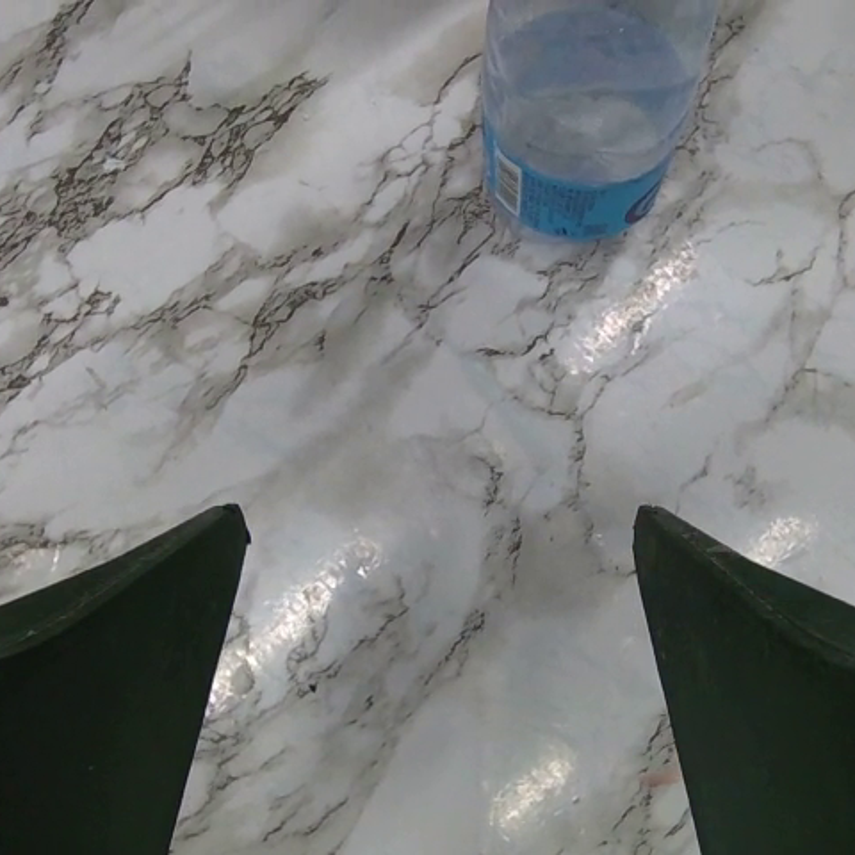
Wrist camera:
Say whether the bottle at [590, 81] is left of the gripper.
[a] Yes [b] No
[b]
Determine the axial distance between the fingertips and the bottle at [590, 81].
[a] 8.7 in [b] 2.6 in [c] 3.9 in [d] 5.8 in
[c]
